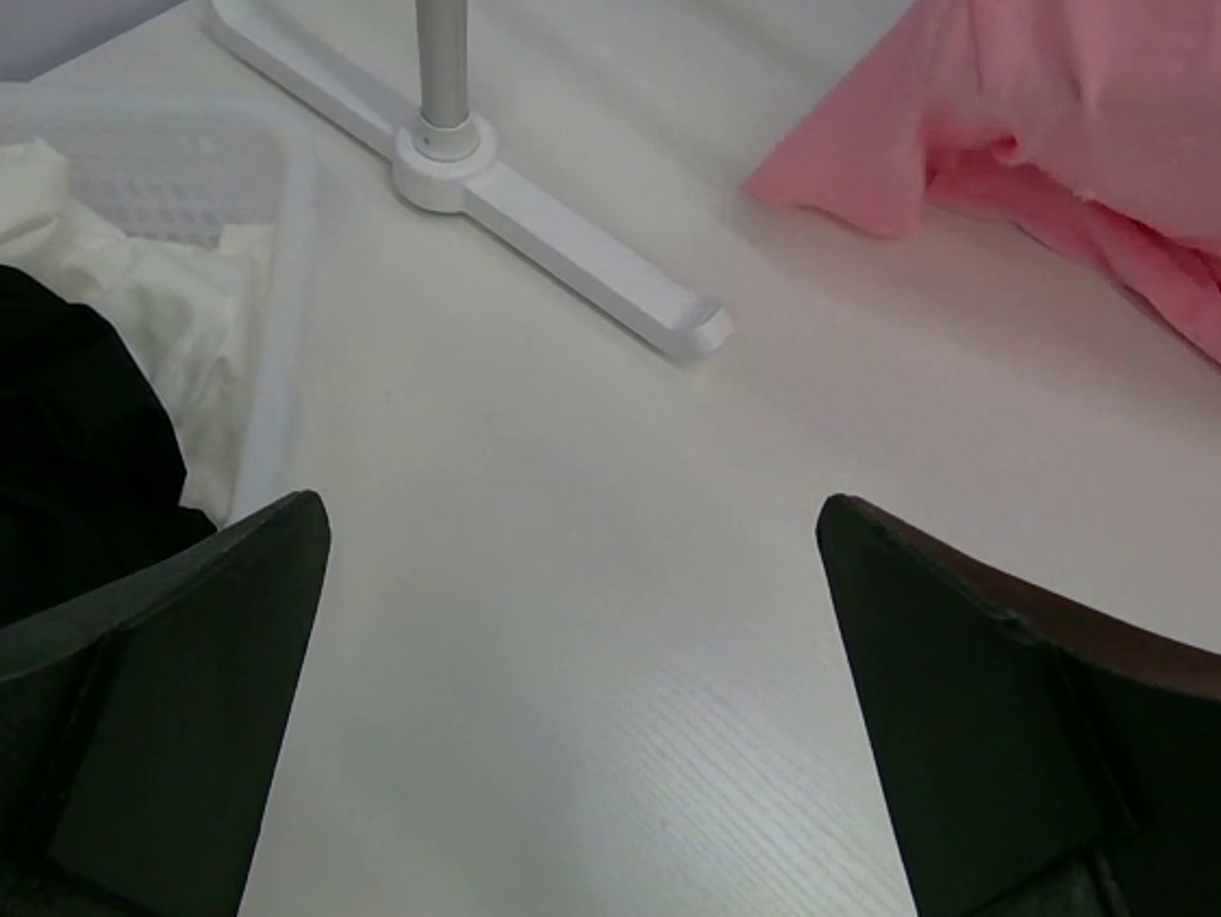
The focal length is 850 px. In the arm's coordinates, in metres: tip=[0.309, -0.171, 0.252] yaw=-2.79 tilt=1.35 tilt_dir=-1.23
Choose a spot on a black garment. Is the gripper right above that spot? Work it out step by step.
Black garment: at (38, 472)
Where the gripper would land: (553, 714)
Offset right in the picture ≈ -0.170 m
Offset up in the picture ≈ 0.054 m
Picture right, in the arm's axes = (cos(yaw), sin(yaw)) = (cos(-2.79), sin(-2.79)) = (-0.939, -0.344)
Picture up, in the arm's axes = (-sin(yaw), cos(yaw)) = (0.344, -0.939)
Move = offset right × picture right + offset up × picture up = -0.170 × (-0.939, -0.344) + 0.054 × (0.344, -0.939) = (0.178, 0.008) m
Target = tip + move = (0.309, -0.171) + (0.178, 0.008) = (0.487, -0.163) m
Length of the move = √(0.178² + 0.008²) = 0.178 m
Lined up (within 0.02 m)? 0.178 ≥ 0.02, so no
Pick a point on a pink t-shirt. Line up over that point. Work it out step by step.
Pink t-shirt: at (1076, 85)
Where the gripper would land: (553, 714)
Offset right in the picture ≈ 0.208 m
Offset up in the picture ≈ 0.233 m
Picture right, in the arm's axes = (cos(yaw), sin(yaw)) = (cos(-2.79), sin(-2.79)) = (-0.939, -0.344)
Picture up, in the arm's axes = (-sin(yaw), cos(yaw)) = (0.344, -0.939)
Move = offset right × picture right + offset up × picture up = 0.208 × (-0.939, -0.344) + 0.233 × (0.344, -0.939) = (-0.115, -0.290) m
Target = tip + move = (0.309, -0.171) + (-0.115, -0.290) = (0.194, -0.461) m
Length of the move = √((-0.115)² + (-0.290)²) = 0.312 m
Lined up to begin with (within 0.02 m)? 0.312 ≥ 0.02, so no
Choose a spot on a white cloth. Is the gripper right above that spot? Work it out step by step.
White cloth: at (183, 305)
Where the gripper would land: (553, 714)
Offset right in the picture ≈ -0.155 m
Offset up in the picture ≈ 0.141 m
Picture right, in the arm's axes = (cos(yaw), sin(yaw)) = (cos(-2.79), sin(-2.79)) = (-0.939, -0.344)
Picture up, in the arm's axes = (-sin(yaw), cos(yaw)) = (0.344, -0.939)
Move = offset right × picture right + offset up × picture up = -0.155 × (-0.939, -0.344) + 0.141 × (0.344, -0.939) = (0.194, -0.079) m
Target = tip + move = (0.309, -0.171) + (0.194, -0.079) = (0.503, -0.250) m
Length of the move = √(0.194² + (-0.079)²) = 0.209 m
Lined up (within 0.02 m)? 0.209 ≥ 0.02, so no
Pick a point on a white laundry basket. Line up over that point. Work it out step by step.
White laundry basket: at (179, 168)
Where the gripper would land: (553, 714)
Offset right in the picture ≈ -0.177 m
Offset up in the picture ≈ 0.217 m
Picture right, in the arm's axes = (cos(yaw), sin(yaw)) = (cos(-2.79), sin(-2.79)) = (-0.939, -0.344)
Picture up, in the arm's axes = (-sin(yaw), cos(yaw)) = (0.344, -0.939)
Move = offset right × picture right + offset up × picture up = -0.177 × (-0.939, -0.344) + 0.217 × (0.344, -0.939) = (0.241, -0.143) m
Target = tip + move = (0.309, -0.171) + (0.241, -0.143) = (0.550, -0.314) m
Length of the move = √(0.241² + (-0.143)²) = 0.280 m
Lined up to begin with (within 0.02 m)? 0.280 ≥ 0.02, so no
